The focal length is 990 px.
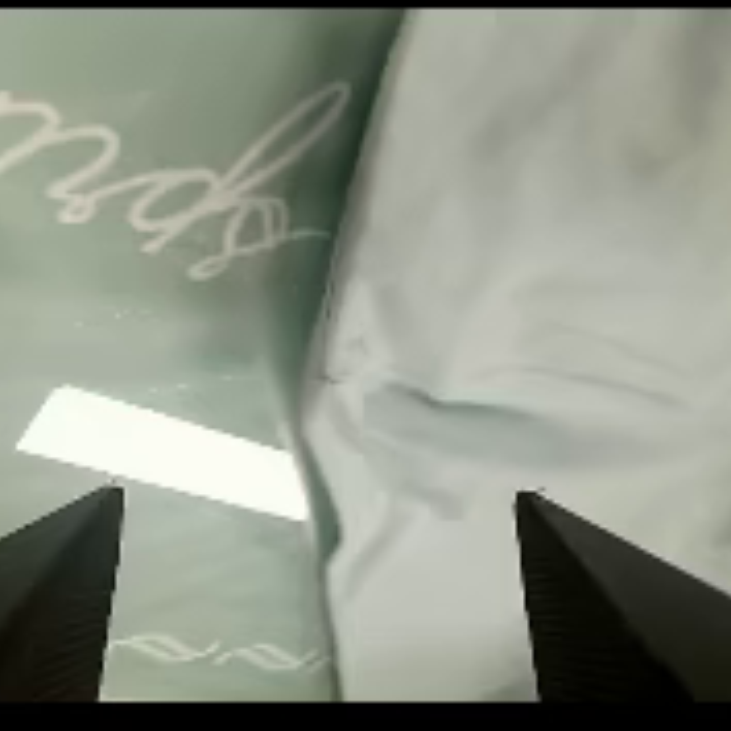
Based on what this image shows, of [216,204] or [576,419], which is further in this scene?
[576,419]

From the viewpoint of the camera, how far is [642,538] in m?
0.347

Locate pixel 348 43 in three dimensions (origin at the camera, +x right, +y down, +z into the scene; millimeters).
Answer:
(-3, -59, 183)

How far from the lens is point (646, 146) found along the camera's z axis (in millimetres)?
238

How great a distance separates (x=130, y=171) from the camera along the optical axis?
177 mm

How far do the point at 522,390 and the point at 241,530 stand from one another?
83 mm

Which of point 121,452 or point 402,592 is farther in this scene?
point 402,592

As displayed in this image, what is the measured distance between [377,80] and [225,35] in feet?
0.109

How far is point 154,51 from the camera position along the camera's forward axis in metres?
0.167

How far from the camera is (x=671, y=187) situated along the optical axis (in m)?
0.250

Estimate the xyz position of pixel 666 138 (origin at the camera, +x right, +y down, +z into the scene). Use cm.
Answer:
(7.2, -5.4, 23.9)

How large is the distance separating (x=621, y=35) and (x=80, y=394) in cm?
13.7

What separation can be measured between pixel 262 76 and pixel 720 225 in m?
0.144

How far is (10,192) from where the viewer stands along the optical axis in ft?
0.552

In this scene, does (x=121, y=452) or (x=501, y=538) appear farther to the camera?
(x=501, y=538)

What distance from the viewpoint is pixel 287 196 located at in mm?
196

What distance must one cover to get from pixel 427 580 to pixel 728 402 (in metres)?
0.113

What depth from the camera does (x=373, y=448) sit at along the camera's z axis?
252 mm

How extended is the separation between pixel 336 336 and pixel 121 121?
73mm

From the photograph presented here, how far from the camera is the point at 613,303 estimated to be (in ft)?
0.870

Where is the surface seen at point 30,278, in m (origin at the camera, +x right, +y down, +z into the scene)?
(-0.061, -0.016, 0.179)
